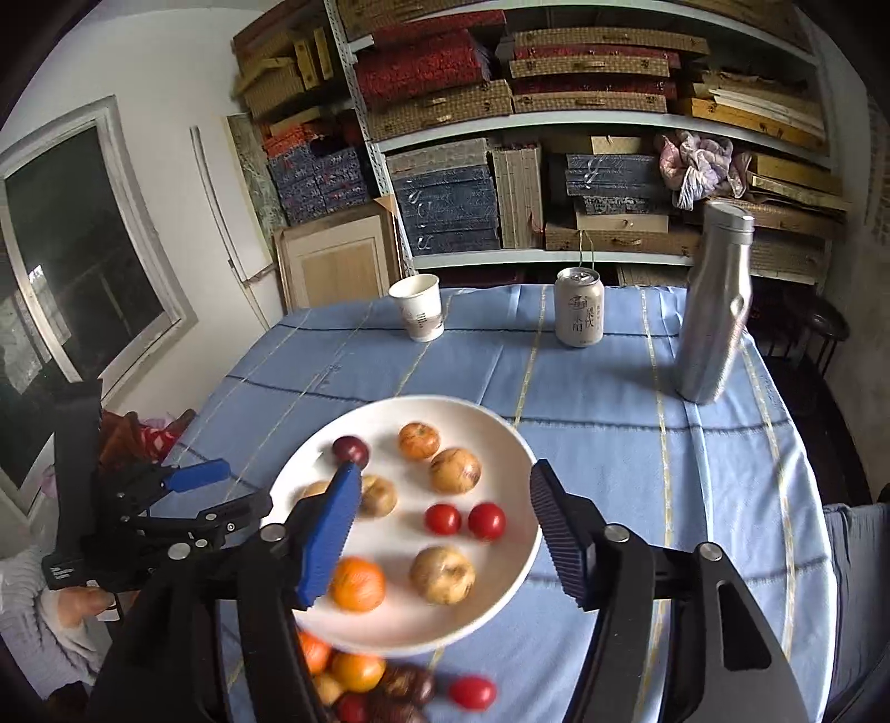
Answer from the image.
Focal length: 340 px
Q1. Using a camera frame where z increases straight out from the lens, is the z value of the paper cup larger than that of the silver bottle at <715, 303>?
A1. Yes.

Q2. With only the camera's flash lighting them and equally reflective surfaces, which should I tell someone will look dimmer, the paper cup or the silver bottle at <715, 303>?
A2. The paper cup.

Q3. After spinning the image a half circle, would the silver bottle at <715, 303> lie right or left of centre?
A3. Left.

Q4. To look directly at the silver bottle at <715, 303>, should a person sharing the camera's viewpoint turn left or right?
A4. Right.

